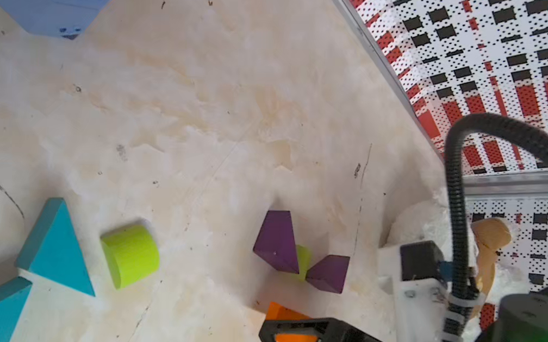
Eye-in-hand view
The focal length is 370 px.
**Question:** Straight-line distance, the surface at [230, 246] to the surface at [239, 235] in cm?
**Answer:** 1.4 centimeters

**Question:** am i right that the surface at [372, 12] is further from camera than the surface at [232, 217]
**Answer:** Yes

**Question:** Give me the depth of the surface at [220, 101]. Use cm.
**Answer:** 32.4 centimeters

